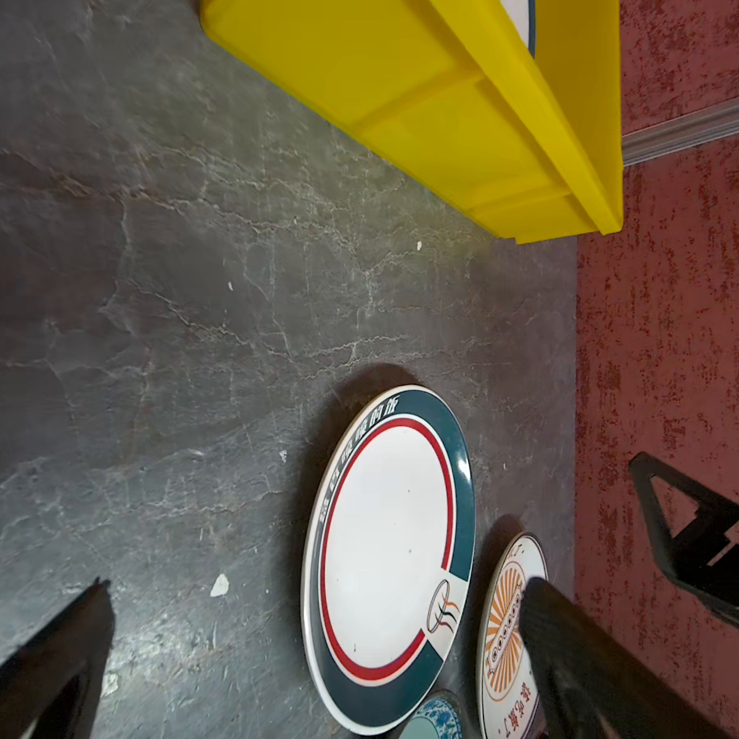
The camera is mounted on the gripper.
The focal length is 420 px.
> Which way must the yellow plastic bin near column 500, row 124 move to reach the top plate near column 389, row 545, left or right? Answer in JSON.
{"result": "left"}
> Is the top plate near column 389, row 545 down or up from the yellow plastic bin near column 500, row 124 as it appears in the image? Answer in JSON.
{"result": "down"}
